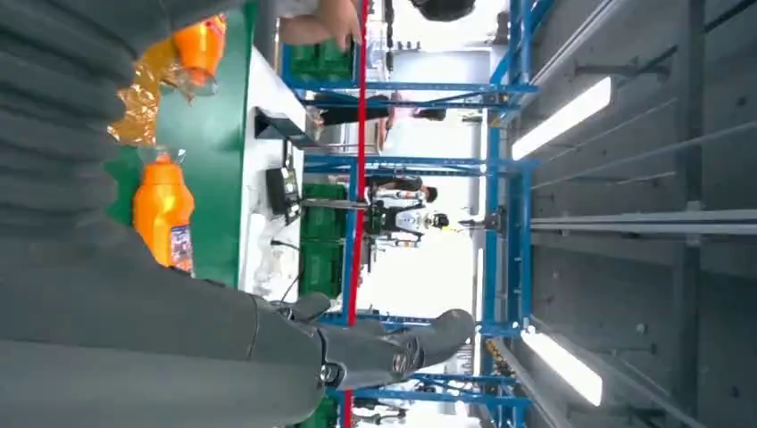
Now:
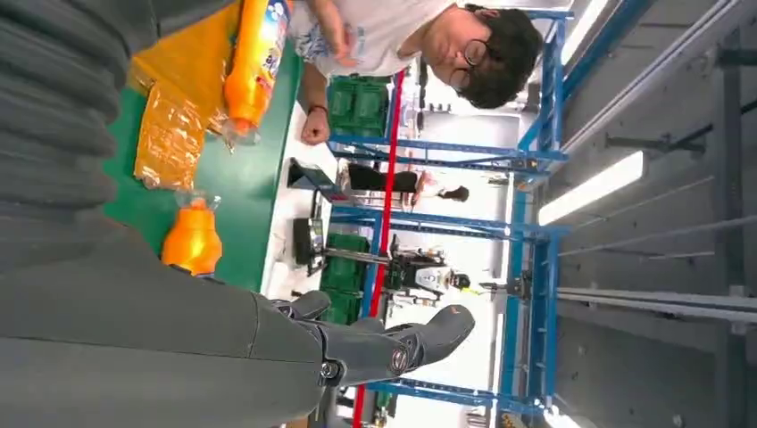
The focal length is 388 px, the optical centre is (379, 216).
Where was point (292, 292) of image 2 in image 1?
[271, 241]
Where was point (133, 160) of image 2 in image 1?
hidden
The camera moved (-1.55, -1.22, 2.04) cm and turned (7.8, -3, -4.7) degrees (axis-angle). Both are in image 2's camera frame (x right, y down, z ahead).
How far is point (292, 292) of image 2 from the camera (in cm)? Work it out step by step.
Match in image 1: (271, 241)
Lens distortion: small
With the camera's turn undone = (271, 241) rotated by (-7.8, 3, 4.7) degrees = (287, 286)
Disparity in y = 286 - 292 = -6 px, too small to triangulate
Estimated depth ≈ 109.2 cm
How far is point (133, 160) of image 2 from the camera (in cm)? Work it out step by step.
Match in image 1: hidden, so can't triangulate
Estimated depth ≈ 47.0 cm
